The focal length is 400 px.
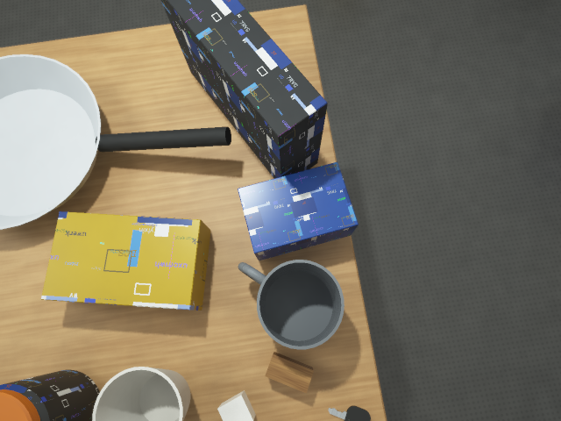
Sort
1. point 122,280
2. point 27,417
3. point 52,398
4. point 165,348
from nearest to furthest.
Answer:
point 27,417
point 52,398
point 122,280
point 165,348

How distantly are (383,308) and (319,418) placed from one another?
806 mm

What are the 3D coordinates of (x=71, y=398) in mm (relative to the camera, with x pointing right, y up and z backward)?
(-212, -191, -407)

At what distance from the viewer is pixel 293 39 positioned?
0.583 metres

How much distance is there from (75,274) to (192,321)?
142 mm

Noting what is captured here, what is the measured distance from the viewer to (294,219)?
1.471 feet

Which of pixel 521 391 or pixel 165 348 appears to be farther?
pixel 521 391

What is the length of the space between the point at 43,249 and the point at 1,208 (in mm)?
82

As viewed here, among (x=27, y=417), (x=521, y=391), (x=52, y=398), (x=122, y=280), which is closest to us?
(x=27, y=417)

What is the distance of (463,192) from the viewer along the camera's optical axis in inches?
51.07

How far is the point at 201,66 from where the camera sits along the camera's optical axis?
47.9 cm

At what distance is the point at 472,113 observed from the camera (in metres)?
1.367

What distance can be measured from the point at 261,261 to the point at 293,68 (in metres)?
0.233

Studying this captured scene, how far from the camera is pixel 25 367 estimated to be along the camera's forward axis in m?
0.477

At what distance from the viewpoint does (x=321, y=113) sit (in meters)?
0.393

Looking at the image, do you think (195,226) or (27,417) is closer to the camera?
(27,417)

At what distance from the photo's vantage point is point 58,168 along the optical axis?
536 millimetres

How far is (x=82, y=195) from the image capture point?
53.0 centimetres

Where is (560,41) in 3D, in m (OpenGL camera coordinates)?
(1.000, 0.602, -1.429)

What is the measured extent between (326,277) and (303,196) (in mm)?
94

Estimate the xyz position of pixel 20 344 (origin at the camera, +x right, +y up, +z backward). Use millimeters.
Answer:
(-314, -161, -484)

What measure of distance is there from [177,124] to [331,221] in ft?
0.855
